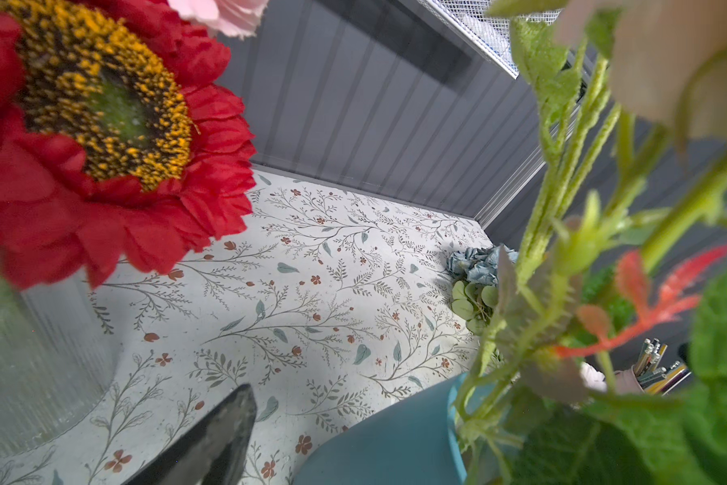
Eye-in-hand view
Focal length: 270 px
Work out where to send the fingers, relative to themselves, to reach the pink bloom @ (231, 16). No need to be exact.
Left: 6 cm; up: 11 cm; forward: 7 cm
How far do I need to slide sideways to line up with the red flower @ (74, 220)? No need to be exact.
Left: 8 cm
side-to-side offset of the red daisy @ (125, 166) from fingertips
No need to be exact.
Left: 8 cm
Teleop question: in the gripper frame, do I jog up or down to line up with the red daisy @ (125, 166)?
Up
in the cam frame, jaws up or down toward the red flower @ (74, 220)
Up
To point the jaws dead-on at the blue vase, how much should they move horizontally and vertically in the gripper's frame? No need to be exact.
Right: 1 cm; down: 7 cm
